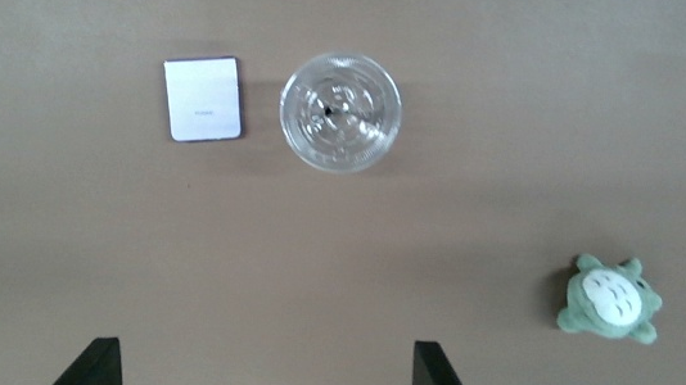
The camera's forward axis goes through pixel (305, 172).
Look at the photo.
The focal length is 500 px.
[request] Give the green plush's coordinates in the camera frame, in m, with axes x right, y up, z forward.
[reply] (0.327, -0.138, 0.529)
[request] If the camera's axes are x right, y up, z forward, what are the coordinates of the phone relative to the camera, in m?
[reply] (-0.109, 0.078, 0.536)
